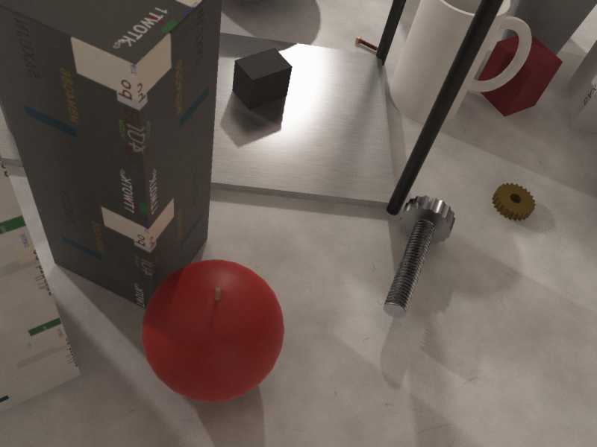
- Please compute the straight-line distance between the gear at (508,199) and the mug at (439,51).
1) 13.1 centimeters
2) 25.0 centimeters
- 1
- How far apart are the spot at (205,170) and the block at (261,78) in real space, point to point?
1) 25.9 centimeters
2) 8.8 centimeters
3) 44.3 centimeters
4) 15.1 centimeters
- 4
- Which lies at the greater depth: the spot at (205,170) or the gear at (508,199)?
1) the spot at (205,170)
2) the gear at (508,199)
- 2
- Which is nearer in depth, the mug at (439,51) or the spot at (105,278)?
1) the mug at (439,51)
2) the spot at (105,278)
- 2
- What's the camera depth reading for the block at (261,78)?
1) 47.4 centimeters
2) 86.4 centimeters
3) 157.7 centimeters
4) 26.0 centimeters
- 1
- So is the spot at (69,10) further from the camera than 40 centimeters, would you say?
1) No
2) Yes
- 1
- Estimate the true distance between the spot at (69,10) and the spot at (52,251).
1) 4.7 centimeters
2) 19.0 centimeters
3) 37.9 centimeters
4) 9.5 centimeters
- 2
